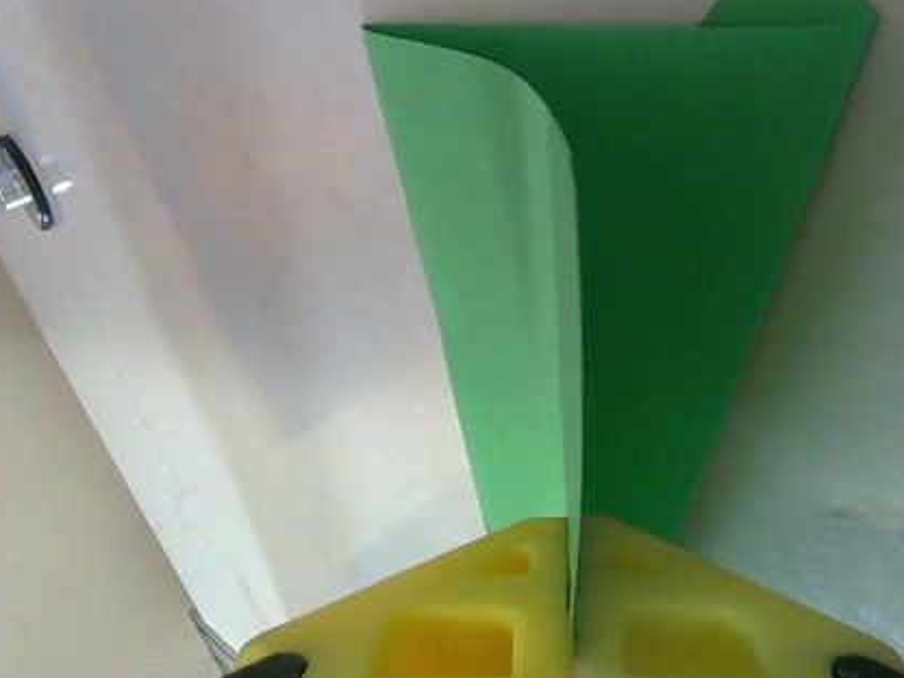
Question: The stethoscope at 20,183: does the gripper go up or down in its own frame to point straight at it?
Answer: down

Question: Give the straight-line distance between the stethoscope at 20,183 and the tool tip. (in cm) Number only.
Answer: 37.7

